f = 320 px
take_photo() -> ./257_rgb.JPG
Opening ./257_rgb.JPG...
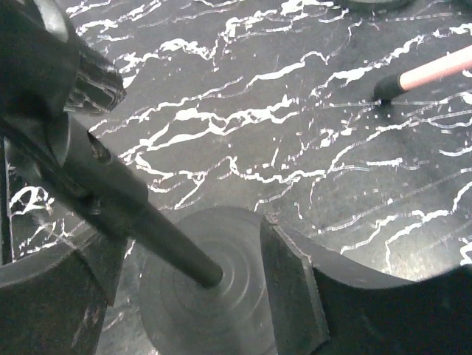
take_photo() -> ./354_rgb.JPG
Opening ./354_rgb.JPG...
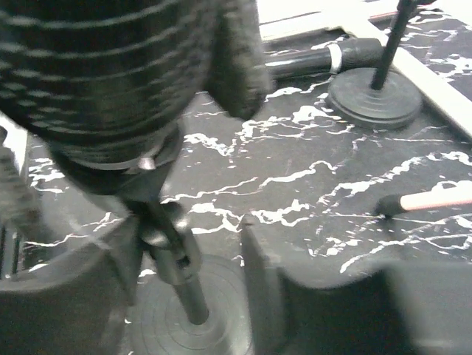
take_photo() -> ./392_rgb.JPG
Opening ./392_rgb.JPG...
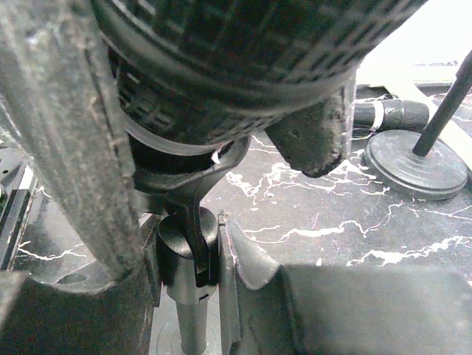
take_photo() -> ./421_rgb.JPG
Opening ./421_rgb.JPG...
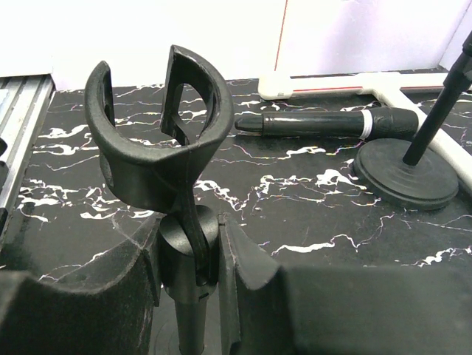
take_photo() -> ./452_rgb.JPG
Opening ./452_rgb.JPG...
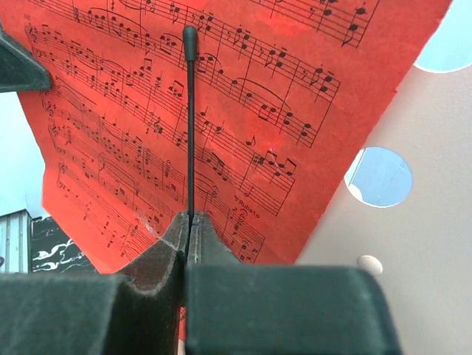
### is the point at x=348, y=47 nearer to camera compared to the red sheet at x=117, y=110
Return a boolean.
True

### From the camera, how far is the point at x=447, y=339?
About 108 mm

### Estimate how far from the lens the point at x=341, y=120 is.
About 106 mm

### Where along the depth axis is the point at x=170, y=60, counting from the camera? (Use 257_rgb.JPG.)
About 349 mm

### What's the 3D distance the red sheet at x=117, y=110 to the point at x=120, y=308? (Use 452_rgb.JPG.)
About 154 mm

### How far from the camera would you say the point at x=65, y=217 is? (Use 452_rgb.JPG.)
About 249 mm

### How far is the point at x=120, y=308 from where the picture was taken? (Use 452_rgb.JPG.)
About 35 mm

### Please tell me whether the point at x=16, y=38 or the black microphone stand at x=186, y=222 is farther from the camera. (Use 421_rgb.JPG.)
The point at x=16, y=38

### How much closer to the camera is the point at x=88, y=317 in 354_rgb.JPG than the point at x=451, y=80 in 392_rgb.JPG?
507 mm

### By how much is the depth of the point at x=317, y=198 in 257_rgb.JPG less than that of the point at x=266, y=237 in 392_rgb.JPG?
59 mm

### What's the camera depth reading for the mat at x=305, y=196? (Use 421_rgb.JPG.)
About 364 mm

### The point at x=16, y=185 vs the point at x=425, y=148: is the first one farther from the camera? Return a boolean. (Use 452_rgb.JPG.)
True

